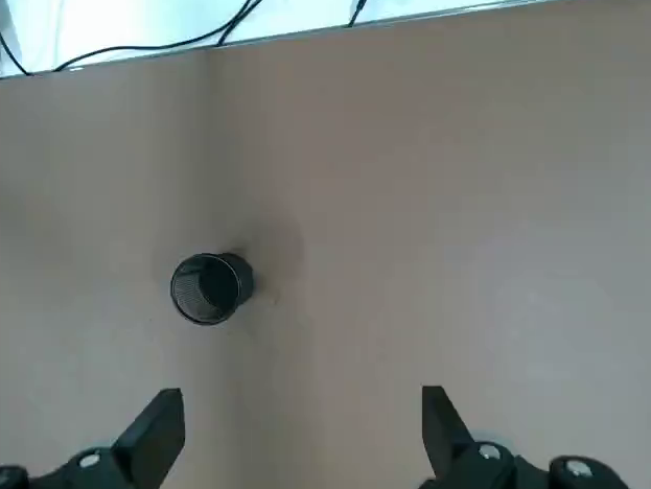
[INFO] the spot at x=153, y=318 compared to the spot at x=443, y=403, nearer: The spot at x=443, y=403.
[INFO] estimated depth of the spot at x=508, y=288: 579 mm.
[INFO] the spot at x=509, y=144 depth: 576 mm.
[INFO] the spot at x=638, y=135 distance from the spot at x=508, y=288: 284 mm.
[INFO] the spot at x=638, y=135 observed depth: 566 mm.
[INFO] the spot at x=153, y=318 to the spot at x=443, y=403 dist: 568 mm.
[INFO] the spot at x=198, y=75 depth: 595 mm.
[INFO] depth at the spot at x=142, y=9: 602 mm.
